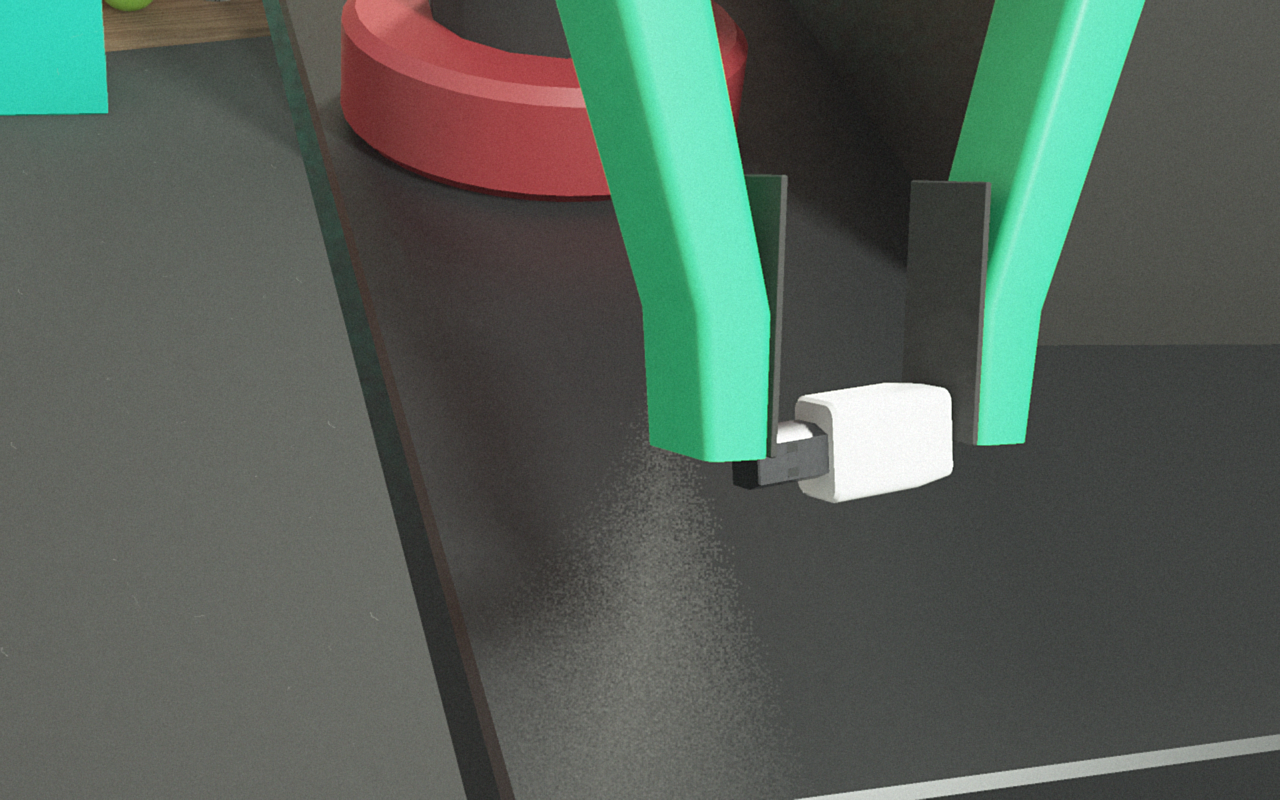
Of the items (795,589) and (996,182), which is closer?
(996,182)

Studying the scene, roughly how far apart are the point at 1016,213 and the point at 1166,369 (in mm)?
216

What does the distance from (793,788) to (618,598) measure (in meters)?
0.06

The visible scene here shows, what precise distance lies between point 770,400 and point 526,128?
26.2 centimetres

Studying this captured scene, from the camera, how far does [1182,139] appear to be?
1.402ft

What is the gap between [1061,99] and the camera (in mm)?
251

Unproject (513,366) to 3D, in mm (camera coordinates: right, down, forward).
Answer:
(-31, -8, 419)

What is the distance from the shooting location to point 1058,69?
251 millimetres

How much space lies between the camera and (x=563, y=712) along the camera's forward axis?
0.32 metres

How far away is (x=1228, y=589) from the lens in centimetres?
37.1

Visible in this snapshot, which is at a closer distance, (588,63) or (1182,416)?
(588,63)

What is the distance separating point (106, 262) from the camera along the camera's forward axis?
182.4cm

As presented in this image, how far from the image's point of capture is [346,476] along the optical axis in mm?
1543

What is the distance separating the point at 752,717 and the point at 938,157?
242 mm

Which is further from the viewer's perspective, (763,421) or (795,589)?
(795,589)

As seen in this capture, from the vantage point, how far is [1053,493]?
1.298 feet

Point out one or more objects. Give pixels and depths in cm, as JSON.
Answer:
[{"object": "plug", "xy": [859, 443], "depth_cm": 24.6}]

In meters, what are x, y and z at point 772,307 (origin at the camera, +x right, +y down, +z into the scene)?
(0.018, -0.012, 0.233)
